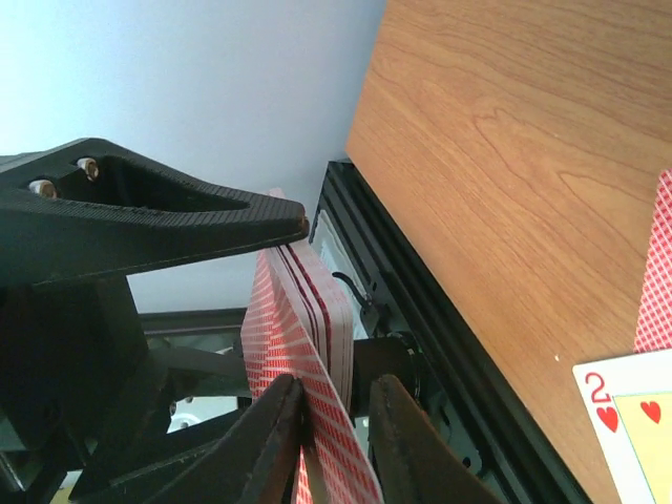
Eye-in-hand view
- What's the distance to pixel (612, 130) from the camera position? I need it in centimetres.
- 19.9 centimetres
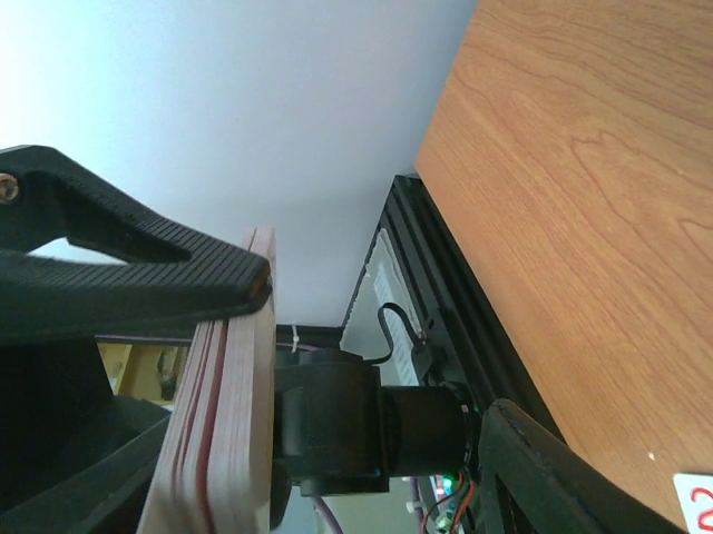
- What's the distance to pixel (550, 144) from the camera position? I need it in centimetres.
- 26.7 centimetres
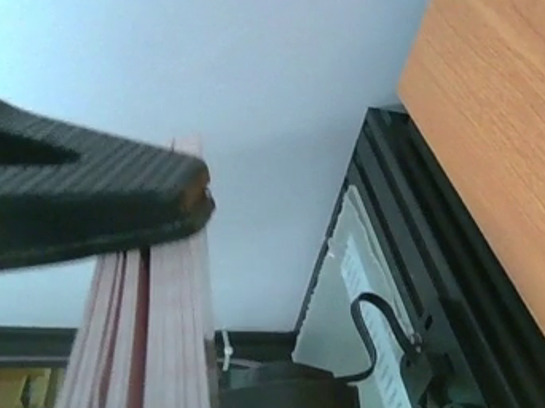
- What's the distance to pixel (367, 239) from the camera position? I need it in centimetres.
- 49.3 centimetres
